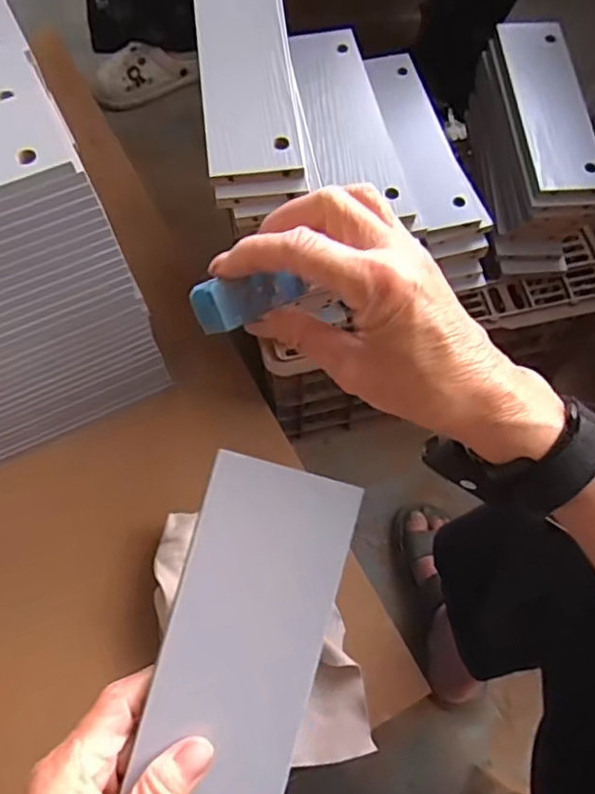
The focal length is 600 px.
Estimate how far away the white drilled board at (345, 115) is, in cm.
64.3
